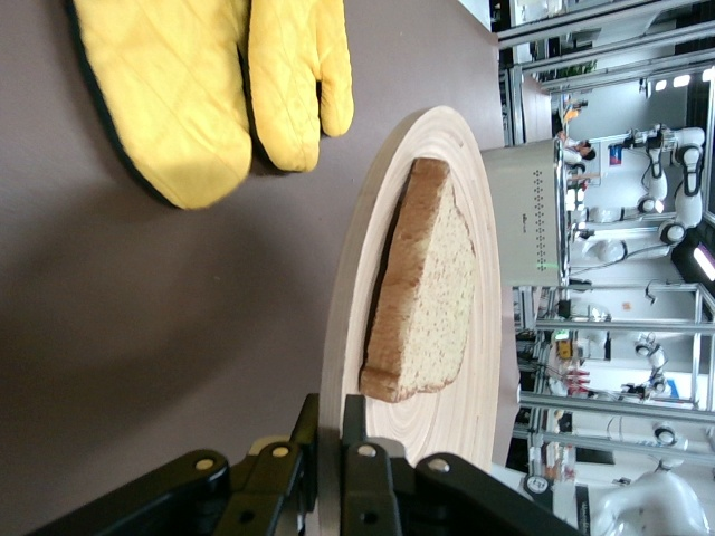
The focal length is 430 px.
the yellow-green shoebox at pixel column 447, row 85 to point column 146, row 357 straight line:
Yellow-green shoebox not found
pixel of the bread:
column 426, row 300
